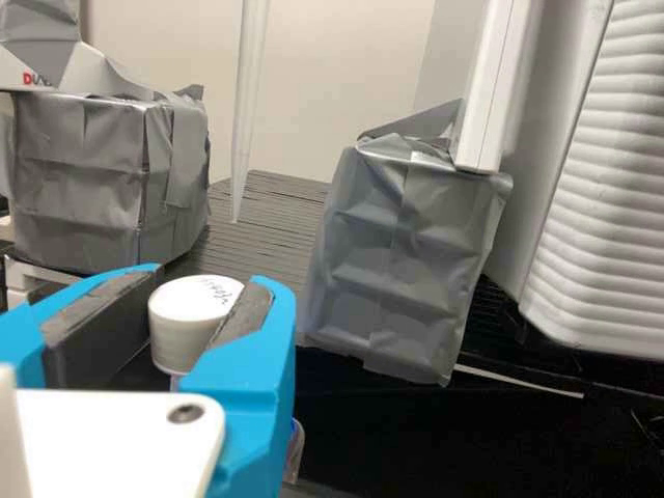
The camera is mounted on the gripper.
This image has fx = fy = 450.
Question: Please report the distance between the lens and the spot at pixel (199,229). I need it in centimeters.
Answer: 37.4 centimeters

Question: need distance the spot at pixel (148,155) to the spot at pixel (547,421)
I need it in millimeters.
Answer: 478 millimeters

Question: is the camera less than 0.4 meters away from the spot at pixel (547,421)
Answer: No

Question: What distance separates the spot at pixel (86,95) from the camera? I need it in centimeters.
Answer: 28.0 centimeters

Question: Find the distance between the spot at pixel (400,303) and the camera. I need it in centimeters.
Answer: 24.7 centimeters

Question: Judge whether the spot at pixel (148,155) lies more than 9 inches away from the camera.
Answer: Yes

